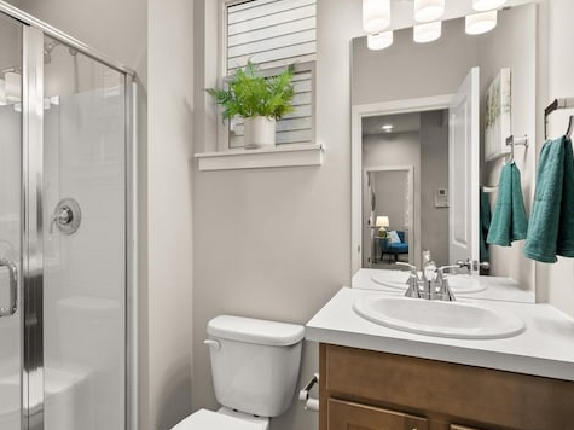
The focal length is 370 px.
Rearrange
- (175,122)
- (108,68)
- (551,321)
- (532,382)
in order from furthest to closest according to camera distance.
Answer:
(175,122)
(108,68)
(551,321)
(532,382)

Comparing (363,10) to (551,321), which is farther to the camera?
(363,10)

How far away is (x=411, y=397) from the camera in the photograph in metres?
1.01

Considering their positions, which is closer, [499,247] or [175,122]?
[499,247]

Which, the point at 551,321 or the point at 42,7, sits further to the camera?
the point at 42,7

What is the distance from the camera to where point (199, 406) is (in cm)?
184

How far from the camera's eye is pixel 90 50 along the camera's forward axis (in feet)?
4.47

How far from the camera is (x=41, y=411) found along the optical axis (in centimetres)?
124

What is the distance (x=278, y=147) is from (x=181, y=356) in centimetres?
112

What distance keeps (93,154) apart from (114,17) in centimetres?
62

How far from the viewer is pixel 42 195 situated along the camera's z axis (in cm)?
125

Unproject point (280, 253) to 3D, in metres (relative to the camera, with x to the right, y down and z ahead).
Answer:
(-0.03, 0.18, 1.71)

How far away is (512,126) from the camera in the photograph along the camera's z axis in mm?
1427

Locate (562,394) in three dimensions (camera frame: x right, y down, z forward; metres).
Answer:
(0.63, 0.41, 0.90)

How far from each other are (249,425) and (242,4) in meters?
2.03

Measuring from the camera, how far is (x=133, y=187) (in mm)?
1530

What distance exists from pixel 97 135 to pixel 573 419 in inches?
68.3

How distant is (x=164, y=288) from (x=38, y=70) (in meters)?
1.00

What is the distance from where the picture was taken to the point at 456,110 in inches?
59.2

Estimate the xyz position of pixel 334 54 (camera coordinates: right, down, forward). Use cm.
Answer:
(20, -71, 164)

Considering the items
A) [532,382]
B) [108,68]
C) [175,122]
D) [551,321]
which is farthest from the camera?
[175,122]

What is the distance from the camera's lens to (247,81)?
1652mm

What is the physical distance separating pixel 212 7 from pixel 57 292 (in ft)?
5.16
